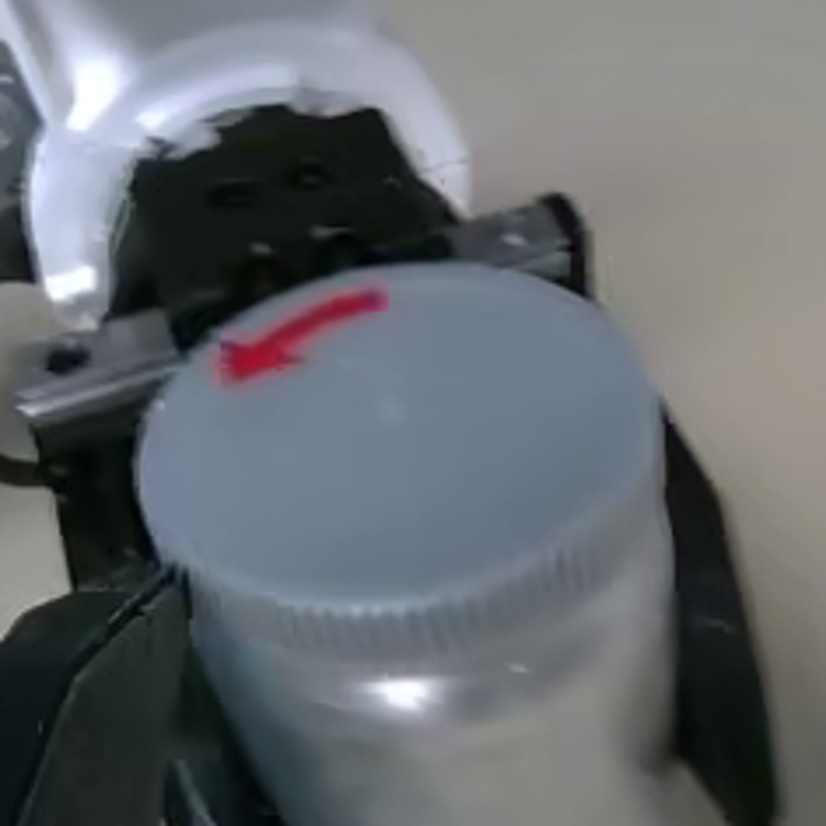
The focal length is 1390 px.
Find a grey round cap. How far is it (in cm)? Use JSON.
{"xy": [404, 463], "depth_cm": 12.8}
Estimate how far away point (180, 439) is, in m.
0.135
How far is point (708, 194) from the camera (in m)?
0.453
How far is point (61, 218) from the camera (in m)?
0.207
